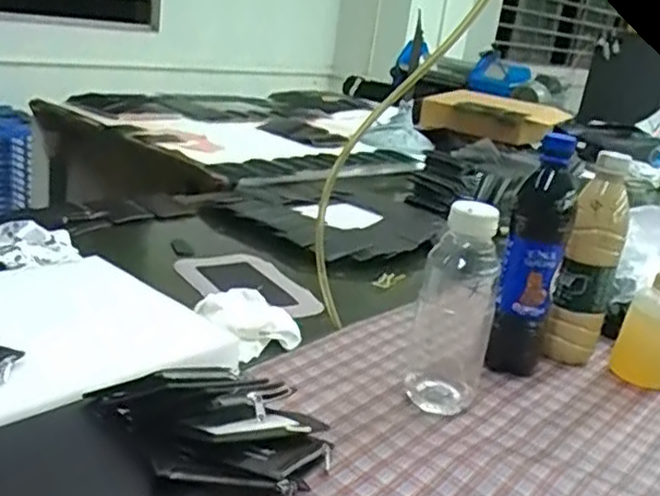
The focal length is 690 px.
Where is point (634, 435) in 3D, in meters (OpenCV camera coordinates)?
(0.272, 0.167, 0.613)

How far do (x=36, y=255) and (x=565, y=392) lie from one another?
0.65 metres

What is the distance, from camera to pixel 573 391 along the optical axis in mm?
680

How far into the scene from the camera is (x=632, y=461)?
0.57 meters

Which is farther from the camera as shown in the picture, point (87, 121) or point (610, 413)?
point (87, 121)

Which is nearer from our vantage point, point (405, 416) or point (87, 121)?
point (405, 416)

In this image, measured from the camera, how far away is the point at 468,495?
507 millimetres

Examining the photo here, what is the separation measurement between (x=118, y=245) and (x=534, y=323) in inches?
27.81

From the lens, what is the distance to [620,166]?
68.3cm

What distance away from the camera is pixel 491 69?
2321mm

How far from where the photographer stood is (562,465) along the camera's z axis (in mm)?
549

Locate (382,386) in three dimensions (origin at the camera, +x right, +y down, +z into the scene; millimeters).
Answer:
(49, 129, 642)

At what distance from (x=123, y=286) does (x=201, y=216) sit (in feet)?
1.43

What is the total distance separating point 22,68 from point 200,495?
2.30 m

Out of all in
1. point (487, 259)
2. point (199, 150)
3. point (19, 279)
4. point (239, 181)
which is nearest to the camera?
point (487, 259)

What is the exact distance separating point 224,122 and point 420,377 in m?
1.20

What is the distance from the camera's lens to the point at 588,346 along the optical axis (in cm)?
73.3

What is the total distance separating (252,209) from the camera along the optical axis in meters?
1.18

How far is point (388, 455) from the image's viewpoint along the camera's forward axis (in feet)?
1.78

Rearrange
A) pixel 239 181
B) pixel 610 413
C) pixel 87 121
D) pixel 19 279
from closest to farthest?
pixel 610 413
pixel 19 279
pixel 239 181
pixel 87 121

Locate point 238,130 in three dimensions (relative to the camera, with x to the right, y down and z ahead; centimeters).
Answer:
(-22.6, -29.0, 169.4)

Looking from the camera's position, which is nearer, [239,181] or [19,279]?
[19,279]

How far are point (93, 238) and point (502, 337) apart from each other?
68.6 centimetres
